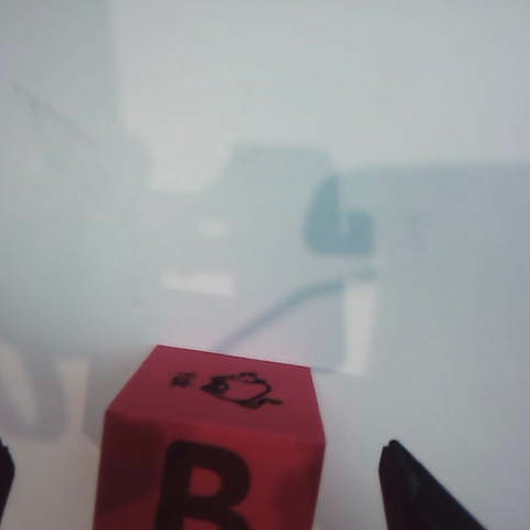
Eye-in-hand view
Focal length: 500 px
how far is the red block at x=210, y=443 in front of gripper along the direction its pointing Answer: Roughly 0.9 centimetres
